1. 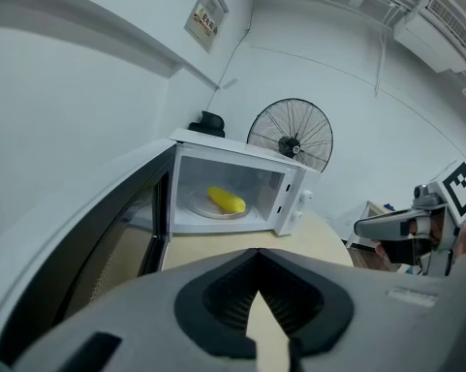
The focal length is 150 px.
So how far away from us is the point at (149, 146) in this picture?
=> about 19.2 cm
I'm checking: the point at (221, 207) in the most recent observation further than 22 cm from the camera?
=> yes
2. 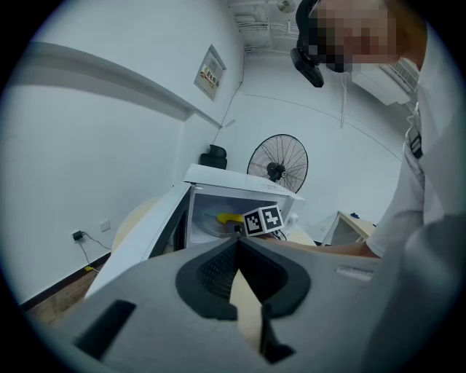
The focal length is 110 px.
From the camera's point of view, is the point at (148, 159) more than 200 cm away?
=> no
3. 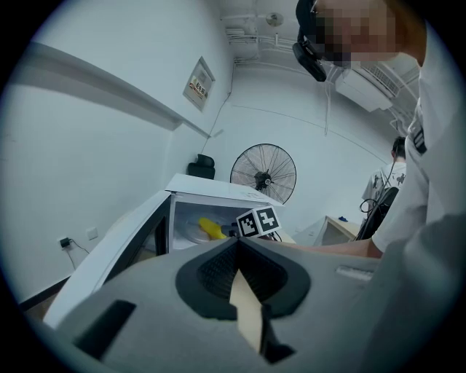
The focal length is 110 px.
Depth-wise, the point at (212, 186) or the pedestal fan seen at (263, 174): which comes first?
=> the point at (212, 186)
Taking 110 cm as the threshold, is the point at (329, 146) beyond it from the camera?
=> yes
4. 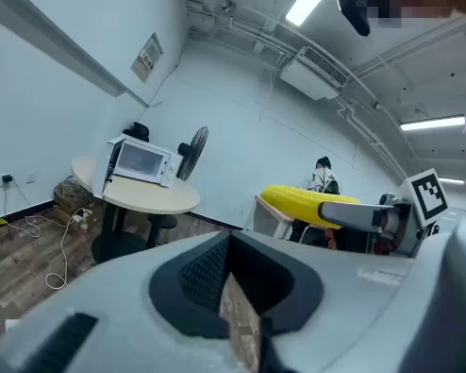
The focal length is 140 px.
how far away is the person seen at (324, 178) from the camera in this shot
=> about 133.5 cm
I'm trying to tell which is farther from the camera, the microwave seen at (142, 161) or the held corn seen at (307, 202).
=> the microwave
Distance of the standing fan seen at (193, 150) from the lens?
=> about 172.0 cm
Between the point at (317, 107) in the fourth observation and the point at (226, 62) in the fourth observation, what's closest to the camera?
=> the point at (226, 62) in the fourth observation
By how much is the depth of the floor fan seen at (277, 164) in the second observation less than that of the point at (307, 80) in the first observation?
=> 18.8 cm
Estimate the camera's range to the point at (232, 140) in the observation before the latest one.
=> about 168.6 cm
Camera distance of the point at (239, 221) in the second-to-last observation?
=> about 27.1 cm
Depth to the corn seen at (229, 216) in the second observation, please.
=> about 43.4 cm
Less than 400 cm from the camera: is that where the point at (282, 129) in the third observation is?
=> yes
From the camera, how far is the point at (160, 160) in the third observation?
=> about 104.8 cm
